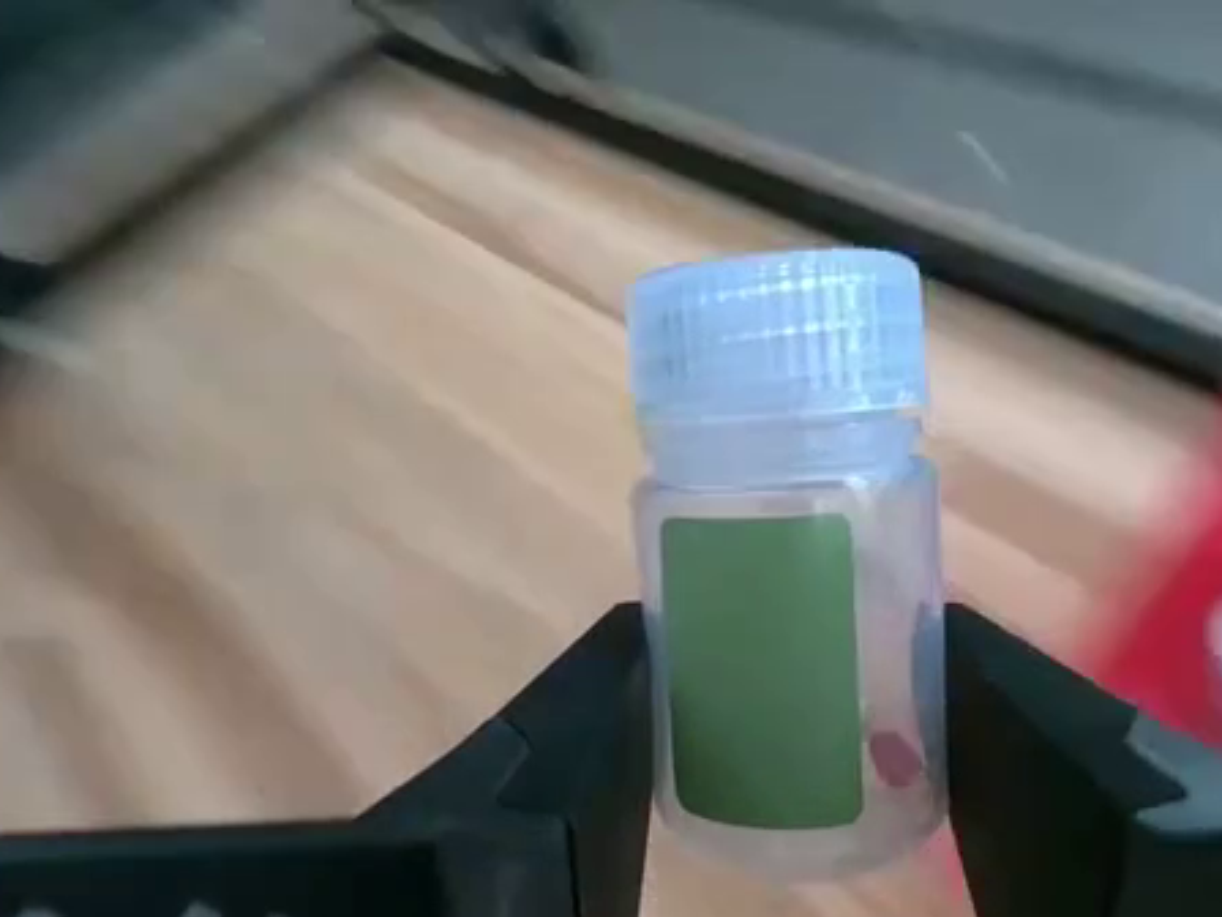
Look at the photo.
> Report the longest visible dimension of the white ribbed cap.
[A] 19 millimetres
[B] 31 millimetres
[B] 31 millimetres
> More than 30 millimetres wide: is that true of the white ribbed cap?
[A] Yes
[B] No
[B] No
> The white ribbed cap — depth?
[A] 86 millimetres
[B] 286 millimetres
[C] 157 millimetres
[A] 86 millimetres
